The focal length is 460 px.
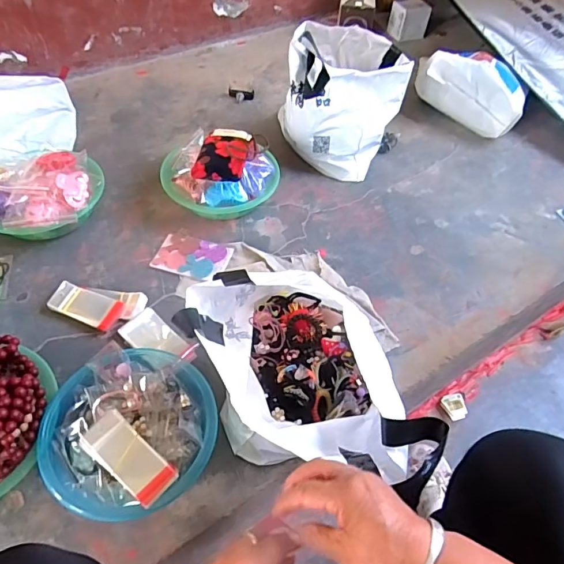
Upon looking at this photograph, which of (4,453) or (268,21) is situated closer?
(4,453)

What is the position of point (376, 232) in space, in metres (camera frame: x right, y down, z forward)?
(0.202, -0.107, 0.974)

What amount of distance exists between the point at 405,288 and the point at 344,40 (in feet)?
2.016

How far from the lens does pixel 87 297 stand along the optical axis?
793 millimetres

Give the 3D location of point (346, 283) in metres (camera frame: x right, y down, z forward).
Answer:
(0.124, 0.003, 0.879)

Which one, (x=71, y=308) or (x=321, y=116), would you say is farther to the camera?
(x=321, y=116)

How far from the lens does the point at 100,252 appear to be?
2.913 feet

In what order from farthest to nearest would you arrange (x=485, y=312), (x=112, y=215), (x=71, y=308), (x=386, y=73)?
(x=386, y=73)
(x=112, y=215)
(x=485, y=312)
(x=71, y=308)

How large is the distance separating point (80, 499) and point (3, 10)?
1.150m

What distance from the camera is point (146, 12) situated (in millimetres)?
1294

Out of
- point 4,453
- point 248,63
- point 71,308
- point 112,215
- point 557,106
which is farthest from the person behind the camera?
point 248,63

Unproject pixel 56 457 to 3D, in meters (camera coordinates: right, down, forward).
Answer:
(-0.290, 0.225, 0.586)

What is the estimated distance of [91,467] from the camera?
604 millimetres

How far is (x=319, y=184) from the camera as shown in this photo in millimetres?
1068

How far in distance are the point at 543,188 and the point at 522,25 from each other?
2.058ft

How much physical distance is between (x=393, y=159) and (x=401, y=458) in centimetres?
81.6

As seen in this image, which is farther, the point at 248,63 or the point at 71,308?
the point at 248,63

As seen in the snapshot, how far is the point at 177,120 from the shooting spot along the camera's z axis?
1190 mm

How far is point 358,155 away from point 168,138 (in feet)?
1.564

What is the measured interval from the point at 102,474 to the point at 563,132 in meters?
1.334

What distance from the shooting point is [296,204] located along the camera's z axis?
101.0 cm

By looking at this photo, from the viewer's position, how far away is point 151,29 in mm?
1333

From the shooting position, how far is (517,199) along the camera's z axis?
1099 mm
